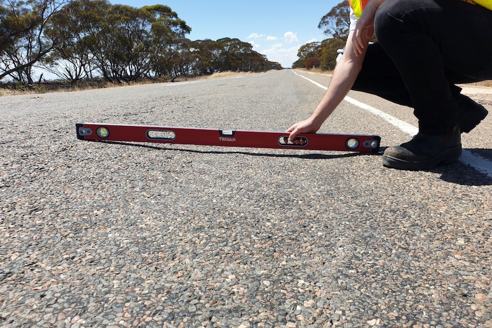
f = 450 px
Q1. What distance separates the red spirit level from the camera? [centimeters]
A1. 183 centimetres.

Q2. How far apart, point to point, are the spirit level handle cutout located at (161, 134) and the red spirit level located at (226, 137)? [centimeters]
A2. 29 centimetres.

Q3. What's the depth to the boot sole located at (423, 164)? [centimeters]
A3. 156 centimetres.

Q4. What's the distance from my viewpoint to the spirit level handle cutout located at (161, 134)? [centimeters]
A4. 191 centimetres.

